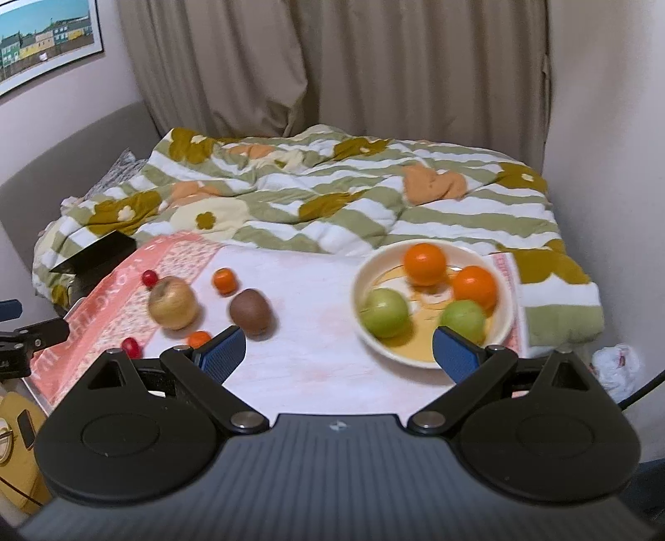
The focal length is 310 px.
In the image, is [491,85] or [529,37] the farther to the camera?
[491,85]

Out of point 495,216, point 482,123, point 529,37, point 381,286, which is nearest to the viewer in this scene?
point 381,286

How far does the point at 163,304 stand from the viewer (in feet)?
1.139

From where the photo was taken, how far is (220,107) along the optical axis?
4.542 ft

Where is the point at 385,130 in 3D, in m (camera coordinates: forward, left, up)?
(1.426, -0.241, 0.631)

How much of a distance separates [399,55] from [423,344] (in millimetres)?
1299

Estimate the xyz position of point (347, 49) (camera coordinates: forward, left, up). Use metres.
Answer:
(1.171, -0.047, 0.943)

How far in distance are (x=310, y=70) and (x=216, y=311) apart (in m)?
1.278

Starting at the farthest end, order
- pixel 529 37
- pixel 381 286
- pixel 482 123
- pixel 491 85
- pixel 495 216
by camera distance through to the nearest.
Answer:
pixel 482 123 > pixel 491 85 > pixel 529 37 > pixel 495 216 > pixel 381 286

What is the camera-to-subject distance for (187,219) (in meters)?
0.906

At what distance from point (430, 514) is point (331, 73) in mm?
1512

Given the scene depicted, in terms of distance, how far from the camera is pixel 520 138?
120.7 cm

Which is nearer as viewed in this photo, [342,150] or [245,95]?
[342,150]

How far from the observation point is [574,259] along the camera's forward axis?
2.782 ft

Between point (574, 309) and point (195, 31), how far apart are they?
1801 mm

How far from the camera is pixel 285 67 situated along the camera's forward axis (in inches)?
46.79

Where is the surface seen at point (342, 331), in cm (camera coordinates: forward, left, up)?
(36.1, -0.7, -8.6)

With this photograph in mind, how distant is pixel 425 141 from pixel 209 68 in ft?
3.685

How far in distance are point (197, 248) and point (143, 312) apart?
158 mm

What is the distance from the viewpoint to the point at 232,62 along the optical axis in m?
1.216

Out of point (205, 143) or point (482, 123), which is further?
point (482, 123)

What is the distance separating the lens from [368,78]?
126.6 cm

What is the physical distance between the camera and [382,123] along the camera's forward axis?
140.7 centimetres
